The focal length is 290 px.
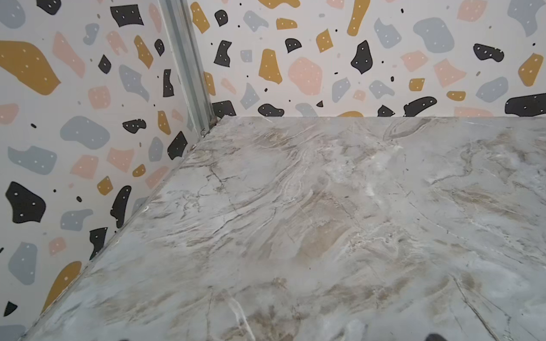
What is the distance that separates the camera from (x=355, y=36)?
1.484 feet

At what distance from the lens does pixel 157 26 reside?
473 millimetres

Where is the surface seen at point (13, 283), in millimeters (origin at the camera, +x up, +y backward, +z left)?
(-104, -280, 255)

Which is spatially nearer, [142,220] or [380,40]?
[142,220]

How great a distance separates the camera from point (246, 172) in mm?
389

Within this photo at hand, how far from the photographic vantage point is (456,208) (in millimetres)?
284

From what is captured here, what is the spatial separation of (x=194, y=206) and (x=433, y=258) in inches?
10.06

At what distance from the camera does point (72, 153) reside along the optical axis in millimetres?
340

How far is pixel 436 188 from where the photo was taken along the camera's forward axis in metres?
0.31

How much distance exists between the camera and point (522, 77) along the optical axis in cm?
42.0

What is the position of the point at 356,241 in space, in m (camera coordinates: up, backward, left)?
(-0.063, -0.268, -0.079)

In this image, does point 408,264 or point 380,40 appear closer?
point 408,264

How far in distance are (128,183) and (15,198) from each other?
14.2cm

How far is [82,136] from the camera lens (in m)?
0.35

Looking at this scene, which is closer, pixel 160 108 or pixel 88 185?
pixel 88 185

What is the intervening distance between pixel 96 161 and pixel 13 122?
0.10 m

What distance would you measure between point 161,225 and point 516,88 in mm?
524

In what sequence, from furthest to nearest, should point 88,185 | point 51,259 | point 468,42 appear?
point 468,42
point 88,185
point 51,259

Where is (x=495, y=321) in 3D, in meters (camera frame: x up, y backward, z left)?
(-0.099, -0.192, -0.156)

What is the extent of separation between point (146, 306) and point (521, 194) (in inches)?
14.74

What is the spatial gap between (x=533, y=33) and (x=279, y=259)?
441mm

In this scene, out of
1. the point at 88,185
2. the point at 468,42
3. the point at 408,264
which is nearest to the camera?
the point at 408,264

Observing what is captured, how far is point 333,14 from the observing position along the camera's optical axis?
44.6 centimetres
